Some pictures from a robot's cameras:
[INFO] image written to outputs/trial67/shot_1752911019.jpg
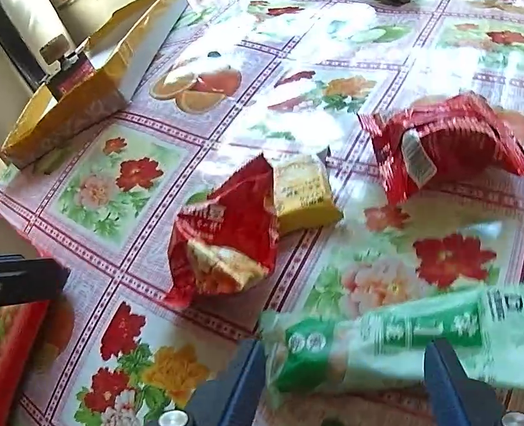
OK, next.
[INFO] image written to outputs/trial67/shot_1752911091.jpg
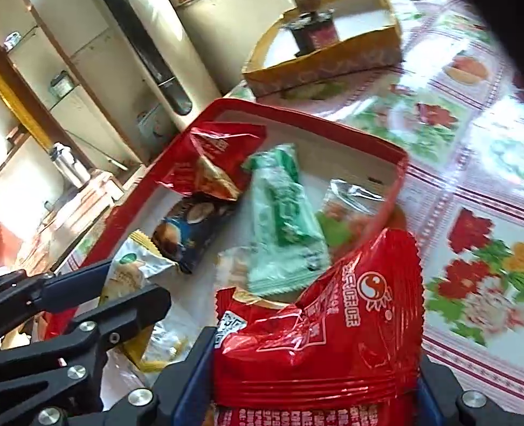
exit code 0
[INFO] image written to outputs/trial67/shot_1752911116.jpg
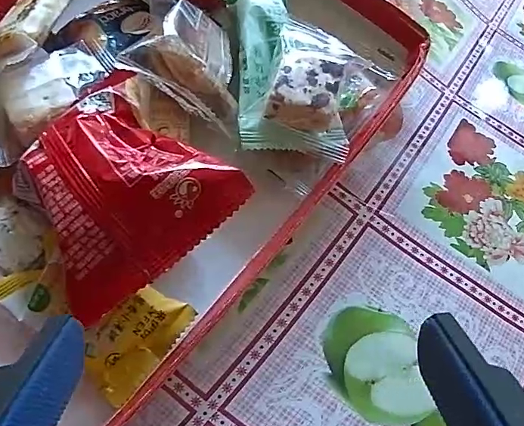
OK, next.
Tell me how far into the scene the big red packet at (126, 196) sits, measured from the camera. Approximately 14.8 cm.
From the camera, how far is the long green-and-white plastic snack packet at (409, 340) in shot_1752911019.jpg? The camera is 14.1 cm from the long green-and-white plastic snack packet at (409, 340) in shot_1752911019.jpg.
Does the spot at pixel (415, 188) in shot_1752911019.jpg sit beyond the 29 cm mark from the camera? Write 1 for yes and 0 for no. 0
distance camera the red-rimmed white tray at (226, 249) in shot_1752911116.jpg The camera is 20.2 cm from the red-rimmed white tray at (226, 249) in shot_1752911116.jpg.
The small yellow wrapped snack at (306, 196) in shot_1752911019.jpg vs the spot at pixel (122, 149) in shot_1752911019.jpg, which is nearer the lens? It looks like the small yellow wrapped snack at (306, 196) in shot_1752911019.jpg is nearer.
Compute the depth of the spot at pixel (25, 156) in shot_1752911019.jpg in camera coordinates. 37.4 cm from the camera.
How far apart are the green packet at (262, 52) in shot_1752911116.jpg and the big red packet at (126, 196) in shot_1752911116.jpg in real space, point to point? Straight line: 11.5 cm.
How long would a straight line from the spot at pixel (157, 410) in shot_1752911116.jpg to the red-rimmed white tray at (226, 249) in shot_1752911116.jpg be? Straight line: 7.6 cm.
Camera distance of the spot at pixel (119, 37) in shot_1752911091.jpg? I'd say 167.2 cm.
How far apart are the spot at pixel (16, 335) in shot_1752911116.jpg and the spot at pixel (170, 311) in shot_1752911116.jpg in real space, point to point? Just about 6.8 cm.
